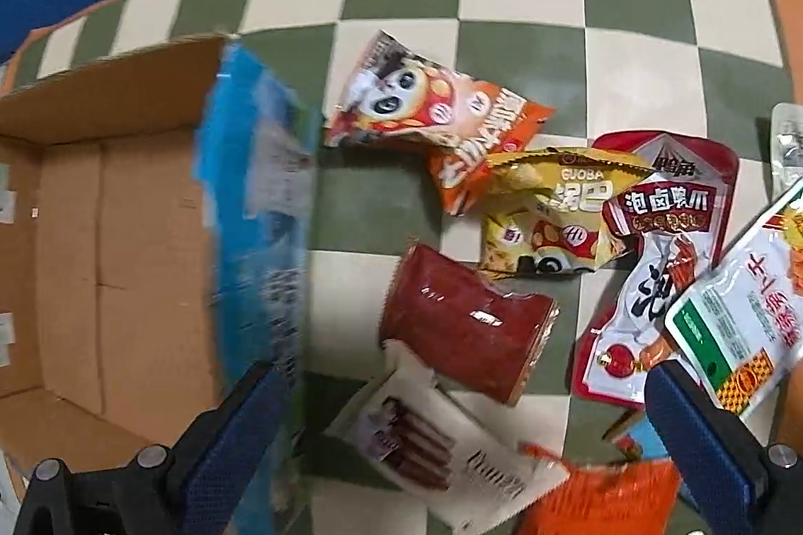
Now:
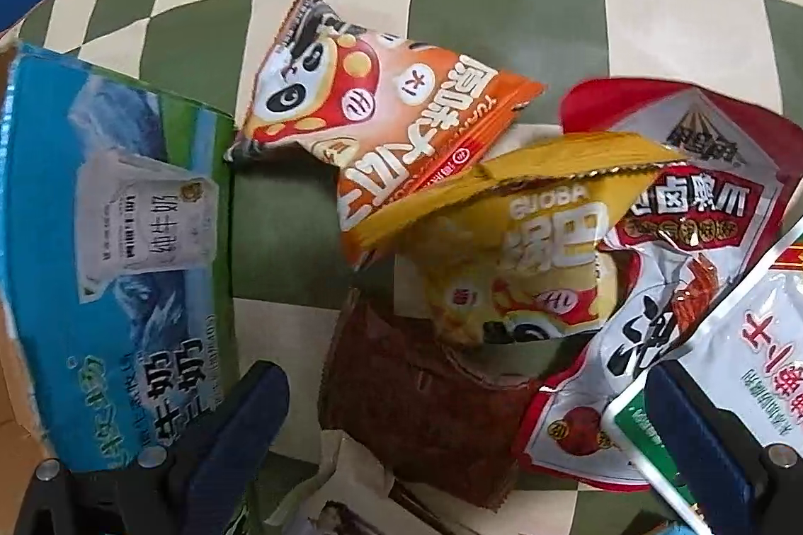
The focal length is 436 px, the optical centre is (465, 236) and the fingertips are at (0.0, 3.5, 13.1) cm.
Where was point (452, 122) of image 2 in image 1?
[507, 127]
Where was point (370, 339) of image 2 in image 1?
[428, 271]
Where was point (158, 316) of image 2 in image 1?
[279, 245]
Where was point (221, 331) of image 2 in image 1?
[306, 271]
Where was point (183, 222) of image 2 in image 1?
[298, 183]
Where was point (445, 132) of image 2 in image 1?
[504, 132]
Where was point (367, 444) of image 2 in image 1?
[419, 352]
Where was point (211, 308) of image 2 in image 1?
[301, 251]
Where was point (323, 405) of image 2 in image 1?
[387, 322]
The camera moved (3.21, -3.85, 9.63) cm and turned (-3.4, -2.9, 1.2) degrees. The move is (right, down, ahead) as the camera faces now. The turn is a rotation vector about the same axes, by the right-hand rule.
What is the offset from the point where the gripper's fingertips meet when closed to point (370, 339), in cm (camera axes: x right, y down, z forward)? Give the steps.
Same point in image 1: (428, 271)
Lens distortion: small
Without the rotation = (428, 271) rotated by (3.4, 2.9, -1.2) degrees = (451, 246)
Shift in y = 246 - 339 = -93 px
Pixels from centre = 246 - 236 = 10 px
Depth = (focal length · move down - pixels from centre · move ahead) / shift = (436 · (-3.85) - 10 · 9.63) / (-93) = (-1678.6 - 96.3) / (-93) = -1774.9 / (-93) = 19.1 cm
Right of the camera ≈ -4.3 cm
Down from the camera ≈ 4.7 cm
From the fingertips = (right, down, depth) - fingertips = (-4.3, 4.7, 19.1) - (0.0, 3.5, 13.1) = (-4.3, 1.2, 6.0) cm
Between the fingers? no
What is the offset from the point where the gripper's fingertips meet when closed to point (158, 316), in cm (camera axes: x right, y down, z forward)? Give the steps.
Same point in image 1: (279, 245)
Lens distortion: too large to triangulate
Depth ≈ 14.5 cm
Right of the camera ≈ -12.7 cm
Down from the camera ≈ 3.3 cm
From the fingertips = (right, down, depth) - fingertips = (-12.7, 3.3, 14.5) - (0.0, 3.5, 13.1) = (-12.7, -0.2, 1.4) cm
Between the fingers? no
